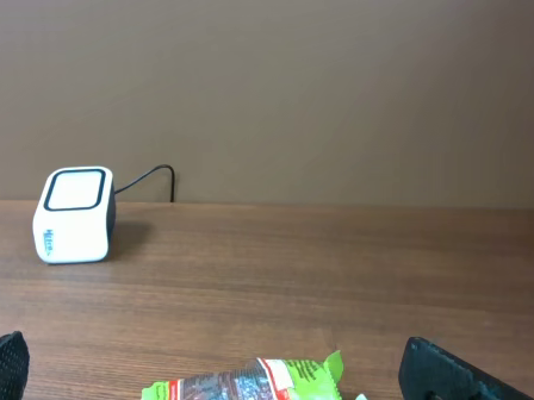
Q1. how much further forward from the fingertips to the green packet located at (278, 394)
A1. 10.0 cm

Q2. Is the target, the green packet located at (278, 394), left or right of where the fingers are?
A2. right

